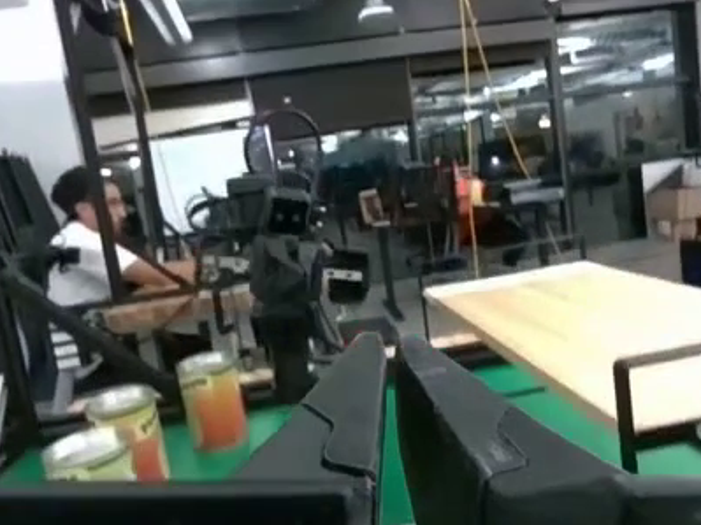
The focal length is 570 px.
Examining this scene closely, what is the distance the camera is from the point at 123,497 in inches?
1.39

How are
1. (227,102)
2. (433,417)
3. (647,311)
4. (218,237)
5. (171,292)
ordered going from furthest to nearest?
(227,102) → (171,292) → (218,237) → (647,311) → (433,417)

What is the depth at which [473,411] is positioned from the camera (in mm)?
73

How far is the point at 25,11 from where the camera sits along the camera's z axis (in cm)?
388.9

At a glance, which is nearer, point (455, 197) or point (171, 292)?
point (171, 292)

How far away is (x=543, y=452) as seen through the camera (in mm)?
63

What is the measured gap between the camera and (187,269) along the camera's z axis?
2440mm

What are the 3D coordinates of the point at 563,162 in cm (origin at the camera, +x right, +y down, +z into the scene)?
(186.5, -87.9, 506.7)

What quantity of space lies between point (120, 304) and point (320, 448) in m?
2.341

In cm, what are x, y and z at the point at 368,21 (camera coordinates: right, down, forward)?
(14.7, -204.2, 488.6)

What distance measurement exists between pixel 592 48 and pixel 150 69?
3816 mm

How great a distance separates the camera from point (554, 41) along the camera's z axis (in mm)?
4988

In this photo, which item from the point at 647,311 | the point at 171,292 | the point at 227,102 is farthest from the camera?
the point at 227,102

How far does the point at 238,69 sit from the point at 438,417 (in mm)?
5154

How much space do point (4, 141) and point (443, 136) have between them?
11.135 ft

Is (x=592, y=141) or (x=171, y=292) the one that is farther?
(x=592, y=141)

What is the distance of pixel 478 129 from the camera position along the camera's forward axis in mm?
5008

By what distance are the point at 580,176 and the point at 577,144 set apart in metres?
0.279

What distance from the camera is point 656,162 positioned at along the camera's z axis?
5.013m

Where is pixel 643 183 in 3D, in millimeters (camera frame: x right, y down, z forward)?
(2544, -685, 4999)

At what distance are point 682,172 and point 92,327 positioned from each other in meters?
5.233

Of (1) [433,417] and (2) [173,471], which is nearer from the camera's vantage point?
(1) [433,417]

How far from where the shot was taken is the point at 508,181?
16.578ft
